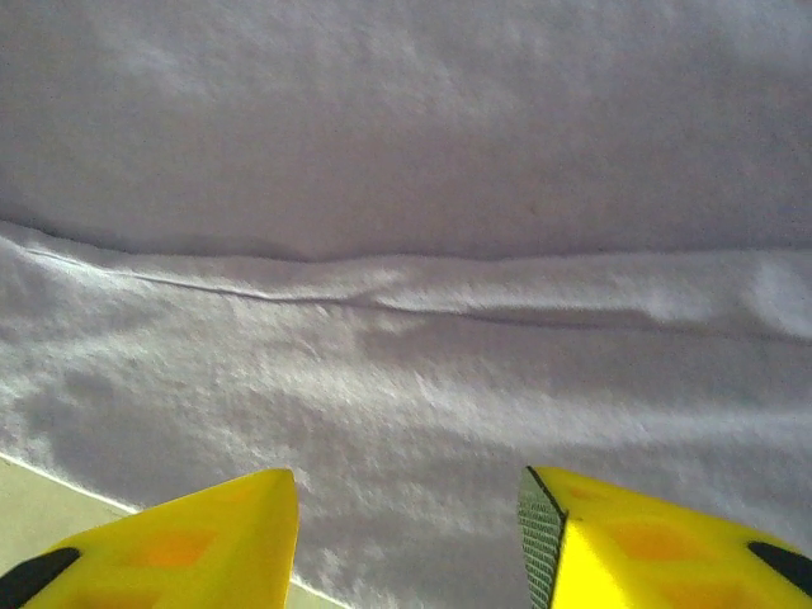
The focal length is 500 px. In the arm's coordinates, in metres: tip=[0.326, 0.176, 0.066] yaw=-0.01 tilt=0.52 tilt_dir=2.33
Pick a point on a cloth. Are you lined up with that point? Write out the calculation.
Cloth: pixel (401, 379)
Spot straight below the gripper: (475, 412)
Error right in the picture ≈ -0.023 m
Error up in the picture ≈ 0.008 m
Picture right, in the arm's axes = (cos(yaw), sin(yaw)) = (cos(-0.01), sin(-0.01)) = (1.000, -0.010)
Picture up, in the arm's axes = (-sin(yaw), cos(yaw)) = (0.010, 1.000)
Move = error right × picture right + error up × picture up = -0.023 × (1.000, -0.010) + 0.008 × (0.010, 1.000) = (-0.023, 0.008) m
Goal = tip + move = (0.326, 0.176) + (-0.023, 0.008) = (0.303, 0.184) m
Distance to move = √((-0.023)² + 0.008²) = 0.024 m
Lined up (within 0.02 m)? 0.024 ≥ 0.02, so no
